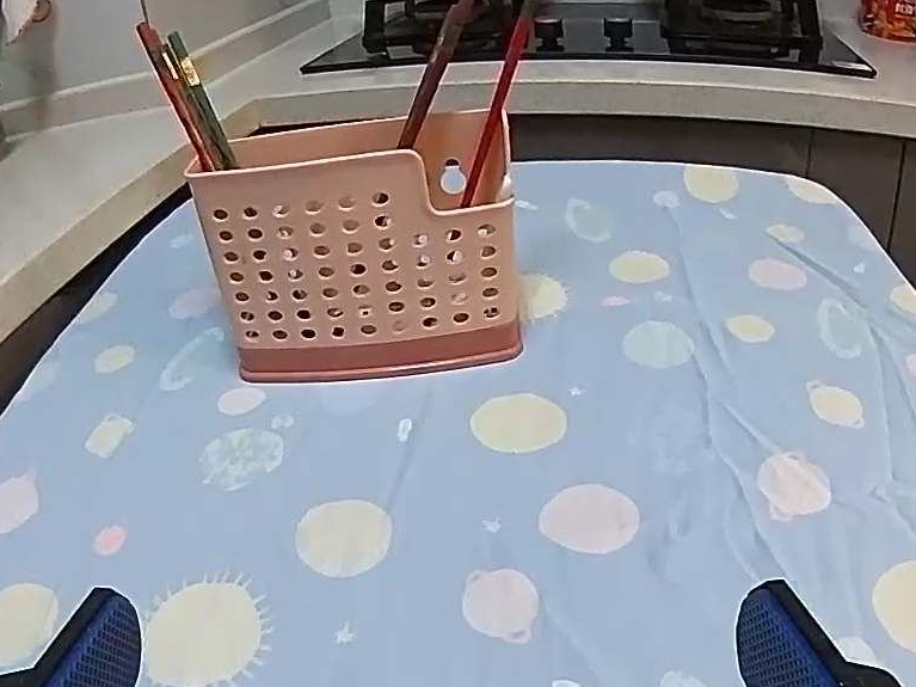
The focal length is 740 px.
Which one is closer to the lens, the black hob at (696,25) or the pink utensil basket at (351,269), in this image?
pink utensil basket
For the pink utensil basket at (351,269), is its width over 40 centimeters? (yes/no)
No
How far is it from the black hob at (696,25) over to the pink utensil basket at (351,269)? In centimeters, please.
76.9
